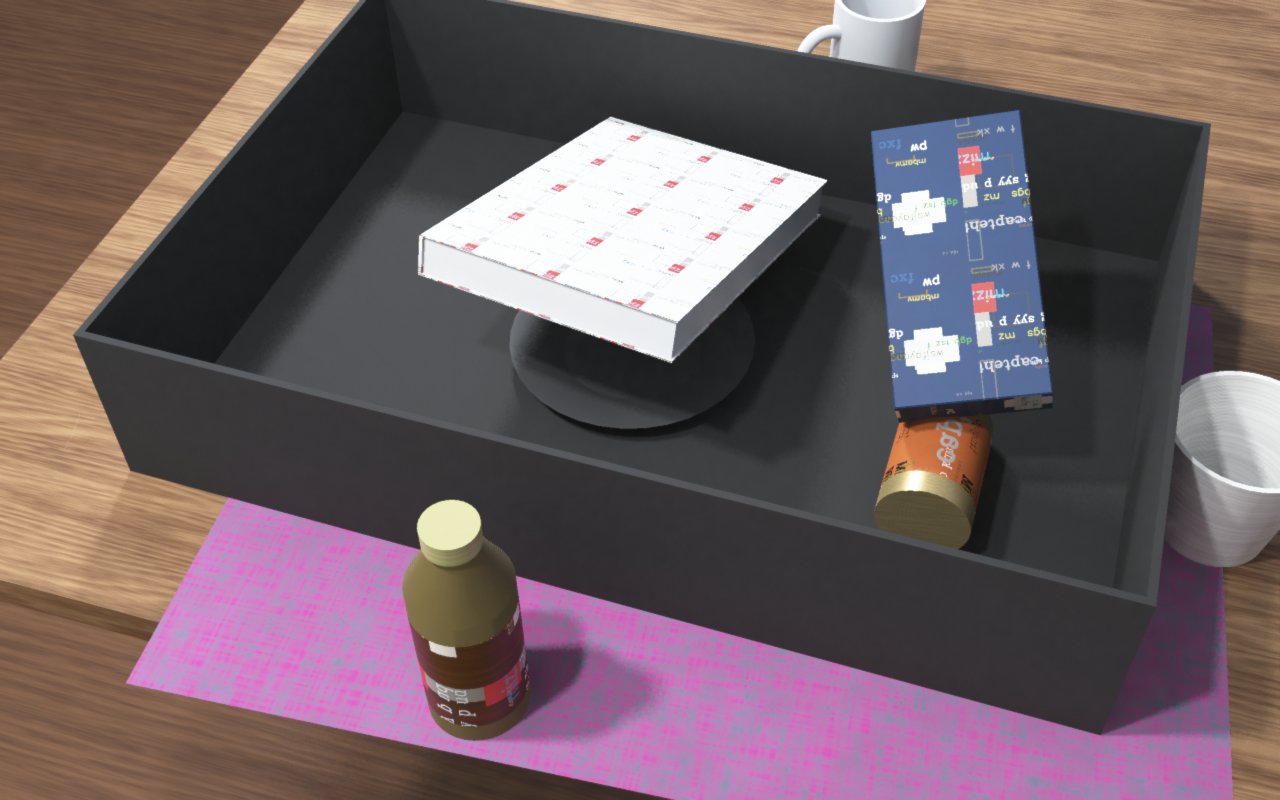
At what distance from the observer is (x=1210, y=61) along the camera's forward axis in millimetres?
1198

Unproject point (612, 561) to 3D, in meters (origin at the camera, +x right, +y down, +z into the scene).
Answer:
(-0.015, 0.090, 0.806)

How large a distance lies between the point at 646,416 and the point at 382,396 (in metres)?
0.177

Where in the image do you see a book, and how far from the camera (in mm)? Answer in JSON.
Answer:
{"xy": [625, 235], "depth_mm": 886}

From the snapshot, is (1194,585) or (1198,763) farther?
(1194,585)

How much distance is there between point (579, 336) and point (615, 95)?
21.3 cm

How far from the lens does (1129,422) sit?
3.023ft

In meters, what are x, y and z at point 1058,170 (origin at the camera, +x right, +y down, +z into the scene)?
(0.290, -0.159, 0.999)

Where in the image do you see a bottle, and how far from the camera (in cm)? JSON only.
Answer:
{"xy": [466, 625], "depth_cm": 69.8}

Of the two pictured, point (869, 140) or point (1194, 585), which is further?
point (869, 140)

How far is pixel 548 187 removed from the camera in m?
0.933

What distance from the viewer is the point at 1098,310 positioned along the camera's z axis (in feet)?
3.254

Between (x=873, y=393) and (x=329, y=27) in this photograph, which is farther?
(x=329, y=27)

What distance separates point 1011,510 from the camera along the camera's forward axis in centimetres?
87.4

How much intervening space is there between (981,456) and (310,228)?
513 mm

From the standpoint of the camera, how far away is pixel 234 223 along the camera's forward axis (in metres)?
0.952

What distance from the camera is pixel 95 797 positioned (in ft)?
5.248

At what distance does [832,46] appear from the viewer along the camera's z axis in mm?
1091

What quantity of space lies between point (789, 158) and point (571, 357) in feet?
0.791
